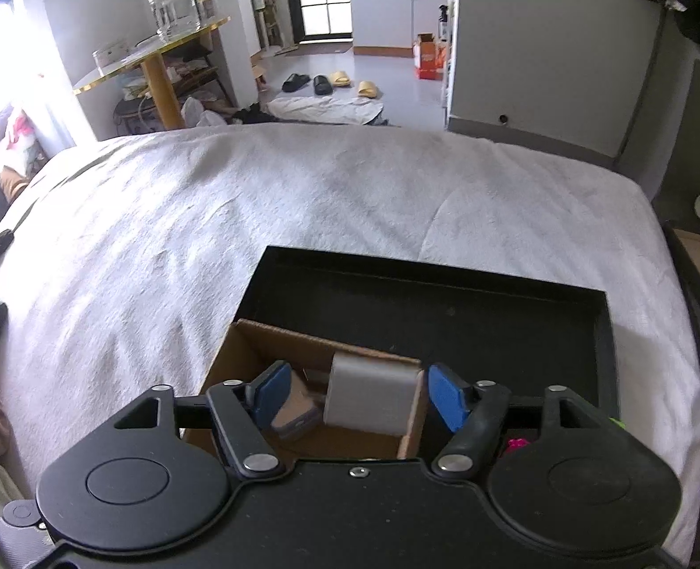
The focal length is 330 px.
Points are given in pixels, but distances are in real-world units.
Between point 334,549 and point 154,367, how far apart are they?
1.293ft

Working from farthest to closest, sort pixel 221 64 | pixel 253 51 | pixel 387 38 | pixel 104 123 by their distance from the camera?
pixel 253 51, pixel 387 38, pixel 221 64, pixel 104 123

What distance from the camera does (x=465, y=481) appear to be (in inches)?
1.97

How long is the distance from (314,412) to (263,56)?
3192 mm

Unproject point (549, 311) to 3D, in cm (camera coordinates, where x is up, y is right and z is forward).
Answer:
(-3.2, 23.7, 34.0)

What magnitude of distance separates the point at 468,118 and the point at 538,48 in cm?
53.1

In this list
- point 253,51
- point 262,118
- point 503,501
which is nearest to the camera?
point 503,501

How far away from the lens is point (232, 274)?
42.1 cm

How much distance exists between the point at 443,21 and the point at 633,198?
4.674 feet

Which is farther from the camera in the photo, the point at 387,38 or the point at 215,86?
the point at 387,38

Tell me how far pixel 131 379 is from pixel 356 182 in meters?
0.443

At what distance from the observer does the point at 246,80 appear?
1591 mm

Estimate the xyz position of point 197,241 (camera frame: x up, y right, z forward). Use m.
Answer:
(0.066, -0.237, 0.472)

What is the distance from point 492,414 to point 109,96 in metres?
1.920

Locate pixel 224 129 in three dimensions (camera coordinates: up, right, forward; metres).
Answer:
(0.369, -0.302, 0.685)

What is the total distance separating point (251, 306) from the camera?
1.194 ft

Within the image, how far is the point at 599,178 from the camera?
0.485 metres

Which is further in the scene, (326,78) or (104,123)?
(326,78)

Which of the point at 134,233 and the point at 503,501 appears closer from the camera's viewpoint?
the point at 503,501

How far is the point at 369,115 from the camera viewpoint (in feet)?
5.035

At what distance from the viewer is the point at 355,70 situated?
203.1 cm

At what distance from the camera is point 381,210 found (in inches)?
18.81

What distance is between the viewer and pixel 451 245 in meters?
0.429
